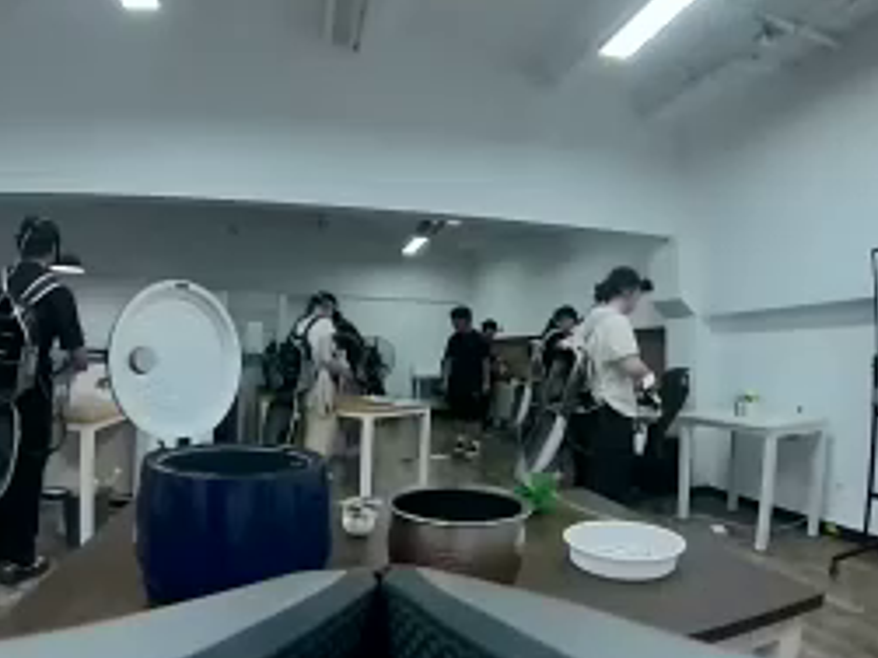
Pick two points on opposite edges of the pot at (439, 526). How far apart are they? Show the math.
Actual span ≈ 18.5 cm
Edges: (394, 522), (522, 538)
Span in pixels = √((522 - 394)² + (538 - 522)²) = 129 px
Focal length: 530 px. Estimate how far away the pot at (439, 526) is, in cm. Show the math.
Distance from the camera = focal length × actual span / span in pixels = 530 × 18.5 / 129 = 76.0 cm
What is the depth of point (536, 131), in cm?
381.5
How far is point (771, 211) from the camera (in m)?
3.06
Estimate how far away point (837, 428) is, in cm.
257.0
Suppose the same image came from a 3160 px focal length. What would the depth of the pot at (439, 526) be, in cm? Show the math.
Distance from the camera = focal length × actual span / span in pixels = 3160 × 18.5 / 129 = 453.2 cm
